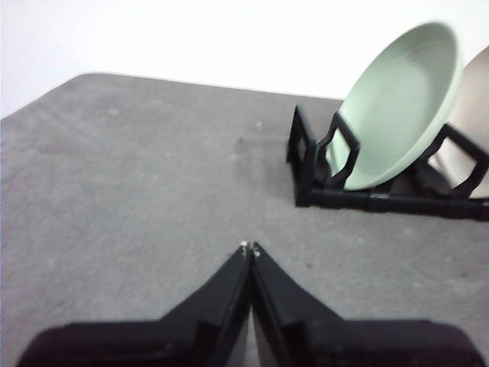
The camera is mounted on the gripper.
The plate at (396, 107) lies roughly 34.3 centimeters from the fingertips.
